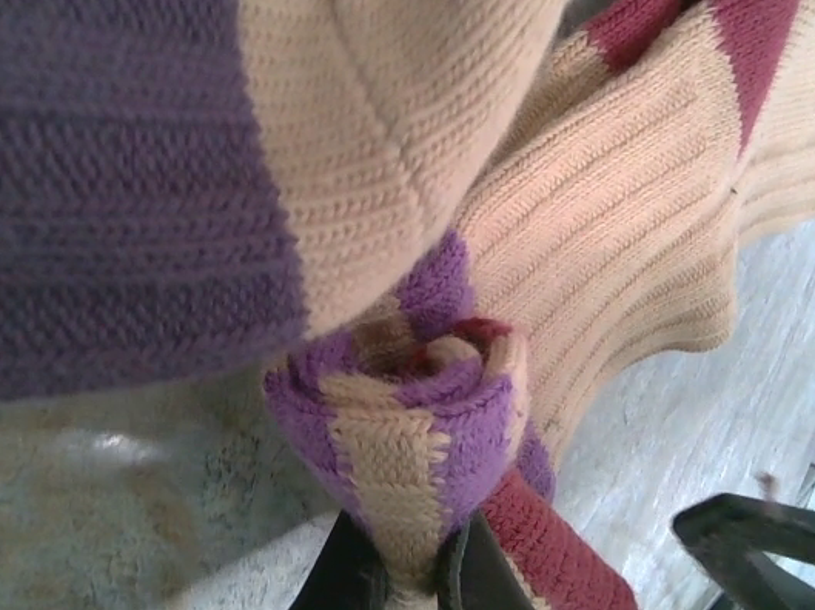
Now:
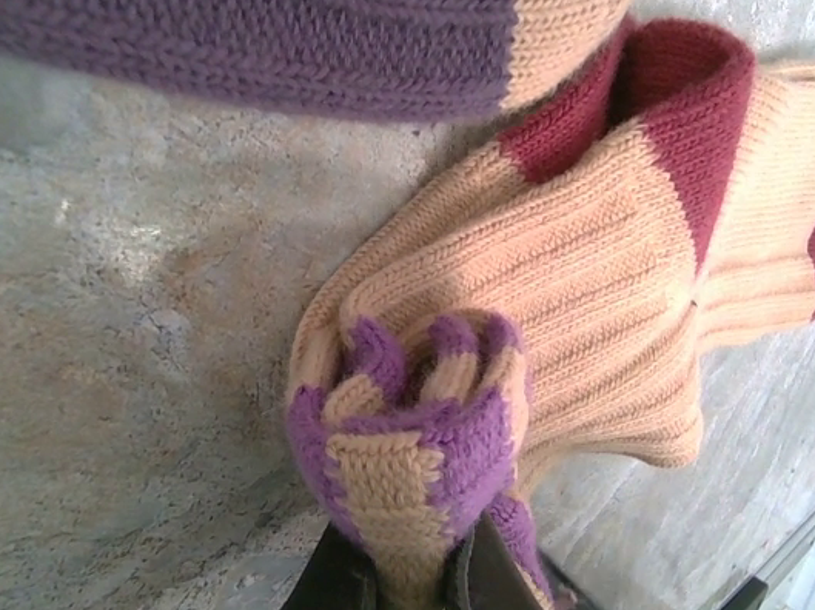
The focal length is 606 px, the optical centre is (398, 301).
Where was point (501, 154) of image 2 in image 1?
moved
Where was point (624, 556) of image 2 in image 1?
hidden
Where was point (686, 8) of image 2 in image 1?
hidden
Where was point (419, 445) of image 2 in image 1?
moved
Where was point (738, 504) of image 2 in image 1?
hidden
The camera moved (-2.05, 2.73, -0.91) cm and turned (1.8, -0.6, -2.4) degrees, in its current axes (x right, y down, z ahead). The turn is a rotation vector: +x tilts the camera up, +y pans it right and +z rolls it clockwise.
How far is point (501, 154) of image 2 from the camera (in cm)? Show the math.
In image 1: it moved, so can't triangulate
Estimated depth ≈ 8.9 cm
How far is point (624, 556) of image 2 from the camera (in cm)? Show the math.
In image 1: hidden, so can't triangulate
Estimated depth ≈ 21.9 cm
